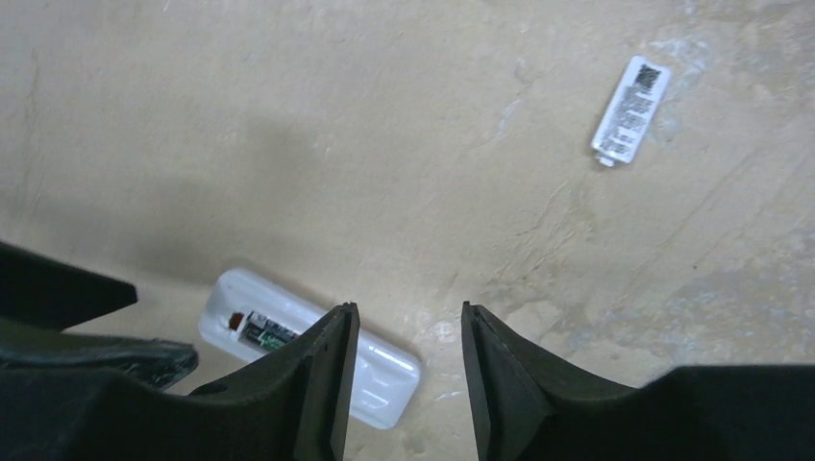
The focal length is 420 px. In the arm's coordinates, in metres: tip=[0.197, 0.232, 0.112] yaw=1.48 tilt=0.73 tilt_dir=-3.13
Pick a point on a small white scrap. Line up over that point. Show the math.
Small white scrap: at (643, 84)
Spot straight below the gripper: (428, 265)
Error right in the image ≈ 0.118 m
Error up in the image ≈ 0.102 m
Image right, in the arm's axes = (cos(yaw), sin(yaw)) = (cos(1.48), sin(1.48)) = (0.091, 0.996)
Image up, in the arm's axes = (-sin(yaw), cos(yaw)) = (-0.996, 0.091)
Move = error right × image right + error up × image up = 0.118 × (0.091, 0.996) + 0.102 × (-0.996, 0.091) = (-0.091, 0.127) m
Target = tip + move = (0.197, 0.232) + (-0.091, 0.127) = (0.106, 0.359) m
Distance to move = √((-0.091)² + 0.127²) = 0.156 m
Lined up to begin with (within 0.02 m)? 0.156 ≥ 0.02, so no
